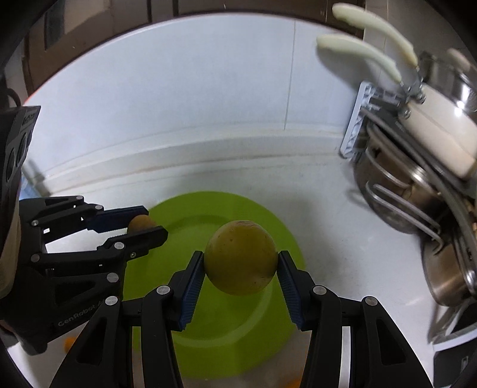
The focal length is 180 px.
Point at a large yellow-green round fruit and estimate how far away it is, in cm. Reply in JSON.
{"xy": [241, 257], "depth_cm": 9.7}
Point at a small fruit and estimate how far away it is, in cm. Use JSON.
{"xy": [141, 222], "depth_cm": 14.4}
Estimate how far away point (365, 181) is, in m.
0.25
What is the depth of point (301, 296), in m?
0.07
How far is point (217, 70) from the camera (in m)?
0.21
